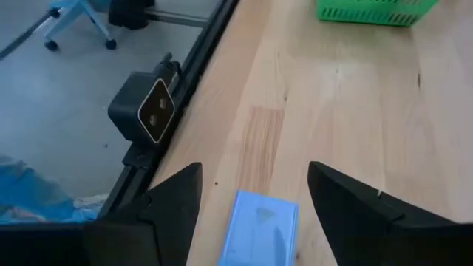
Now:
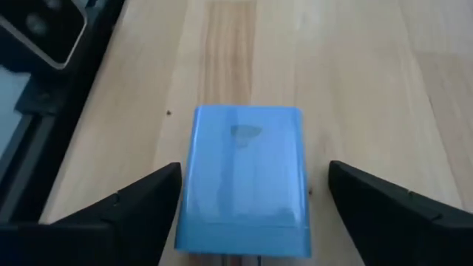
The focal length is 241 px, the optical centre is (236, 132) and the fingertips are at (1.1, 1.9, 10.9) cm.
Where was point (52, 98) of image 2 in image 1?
[146, 159]
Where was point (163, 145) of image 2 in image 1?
[210, 205]
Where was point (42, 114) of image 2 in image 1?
[137, 167]
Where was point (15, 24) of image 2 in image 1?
[142, 119]
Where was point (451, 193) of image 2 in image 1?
out of view
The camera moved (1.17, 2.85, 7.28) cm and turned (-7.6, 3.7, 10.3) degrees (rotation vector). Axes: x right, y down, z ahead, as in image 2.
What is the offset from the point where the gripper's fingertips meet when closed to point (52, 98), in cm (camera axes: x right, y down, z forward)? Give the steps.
Match in image 1: (146, 159)
Lens distortion: small
Without the rotation = (146, 159) rotated by (7.6, -3.7, -10.3) degrees = (133, 145)
Parallax in x = 133 - 52 = 81 px
Pixels from centre = 133 - 236 = -103 px
Depth = (focal length * move right - pixels from centre * move ahead) / parallax = (241 * 1.17 - (-103) * 7.28) / 81 = (281.97 - (-749.84)) / 81 = 1031.81 / 81 = 12.7 cm
Right of the camera = (x - centre x) * depth / focal length = (52 - 236) * 12.7 / 241 = -9.7 cm
Down from the camera = (y - centre y) * depth / focal length = (98 - 132) * 12.7 / 241 = -1.8 cm
Offset = (right, down, depth) - fingertips = (-9.7, -1.8, 12.7) - (1.1, 1.9, 10.9) = (-10.8, -3.7, 1.8) cm
Would closing now pinch that exact spot? no
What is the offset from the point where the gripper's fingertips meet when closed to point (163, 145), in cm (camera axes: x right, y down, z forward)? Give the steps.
Match in image 1: (210, 205)
Lens distortion: small
Without the rotation = (210, 205) rotated by (7.6, -3.7, -10.3) degrees = (206, 177)
Parallax in x = 206 - 163 = 43 px
Pixels from centre = 206 - 236 = -30 px
Depth = (focal length * move right - pixels from centre * move ahead) / parallax = (241 * 1.17 - (-30) * 7.28) / 43 = (281.97 - (-218.4)) / 43 = 500.37 / 43 = 11.6 cm
Right of the camera = (x - centre x) * depth / focal length = (163 - 236) * 11.6 / 241 = -3.5 cm
Down from the camera = (y - centre y) * depth / focal length = (145 - 132) * 11.6 / 241 = 0.6 cm
Offset = (right, down, depth) - fingertips = (-3.5, 0.6, 11.6) - (1.1, 1.9, 10.9) = (-4.6, -1.3, 0.7) cm
Would closing now pinch that exact spot? maybe
